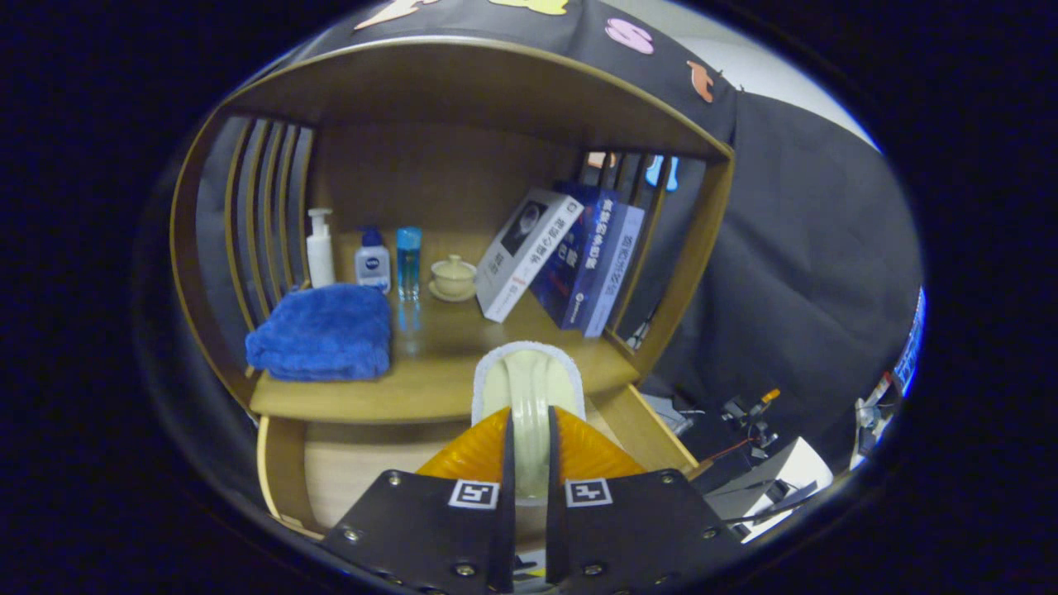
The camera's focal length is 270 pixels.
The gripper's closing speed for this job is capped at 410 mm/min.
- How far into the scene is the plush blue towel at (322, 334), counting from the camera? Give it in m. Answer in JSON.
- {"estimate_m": 0.224}
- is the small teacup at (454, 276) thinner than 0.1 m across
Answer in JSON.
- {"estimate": true}
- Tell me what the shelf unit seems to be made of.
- It seems to be made of wood.
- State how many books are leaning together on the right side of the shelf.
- There are three books leaning there.
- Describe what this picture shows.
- A fisheye view shows a gripper with orange fingers holding a pale green brush-like object in front of a wooden shelf with a folded blue towel, bottles, a lidded cup and books, above an open drawer.
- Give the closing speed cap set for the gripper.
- 410 mm/min
